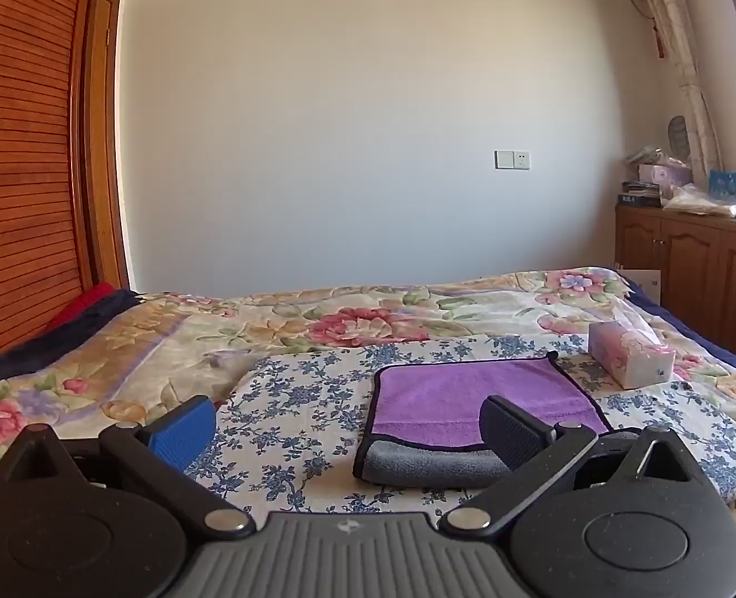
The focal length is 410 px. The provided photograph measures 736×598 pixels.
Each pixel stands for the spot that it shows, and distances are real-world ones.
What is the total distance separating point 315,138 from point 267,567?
1818mm

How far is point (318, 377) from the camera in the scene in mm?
603

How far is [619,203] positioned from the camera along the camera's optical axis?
170.8cm

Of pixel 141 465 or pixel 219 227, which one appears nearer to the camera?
pixel 141 465

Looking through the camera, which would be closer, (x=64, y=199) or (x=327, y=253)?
(x=64, y=199)

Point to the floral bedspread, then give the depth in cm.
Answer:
(125, 357), 65.2 cm

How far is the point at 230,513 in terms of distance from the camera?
0.199 ft

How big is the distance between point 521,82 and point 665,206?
85.3 centimetres

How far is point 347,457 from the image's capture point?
0.398m

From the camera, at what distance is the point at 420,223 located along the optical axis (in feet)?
5.871

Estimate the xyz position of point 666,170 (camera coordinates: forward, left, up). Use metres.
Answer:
(1.402, -1.328, 0.570)

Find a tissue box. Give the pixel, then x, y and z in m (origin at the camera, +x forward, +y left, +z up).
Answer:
(629, 357), at (0.467, -0.352, -0.077)

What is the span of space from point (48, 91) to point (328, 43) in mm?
1274

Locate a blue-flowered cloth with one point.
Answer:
(302, 418)

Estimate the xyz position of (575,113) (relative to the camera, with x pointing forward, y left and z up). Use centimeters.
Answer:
(164.5, -100.0, 88.5)

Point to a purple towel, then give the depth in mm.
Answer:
(467, 399), 500 mm

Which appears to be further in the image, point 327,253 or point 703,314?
point 327,253

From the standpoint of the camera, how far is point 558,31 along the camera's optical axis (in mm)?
1538

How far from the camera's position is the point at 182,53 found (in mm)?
1562

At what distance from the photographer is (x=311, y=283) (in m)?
1.860

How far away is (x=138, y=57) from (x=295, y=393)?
196.7cm
